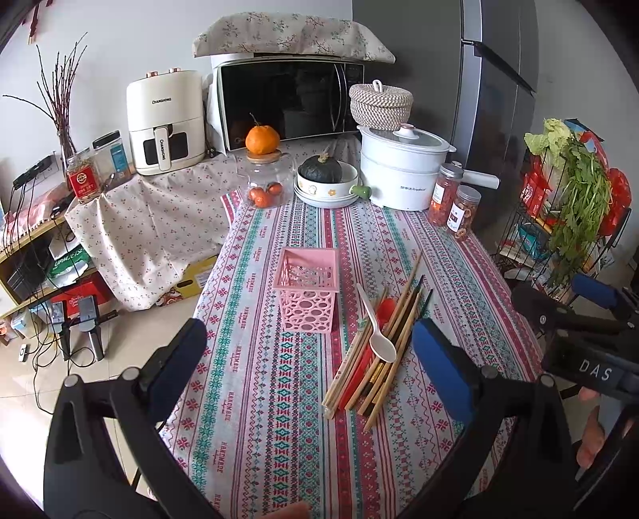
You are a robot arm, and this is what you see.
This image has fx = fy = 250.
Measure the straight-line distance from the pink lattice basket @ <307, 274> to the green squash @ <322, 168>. 0.301 meters
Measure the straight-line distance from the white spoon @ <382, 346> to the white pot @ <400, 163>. 0.387 meters
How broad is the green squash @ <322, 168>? 0.101 meters
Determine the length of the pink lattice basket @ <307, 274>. 0.117 meters
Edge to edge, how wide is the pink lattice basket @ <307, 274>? 0.072 meters
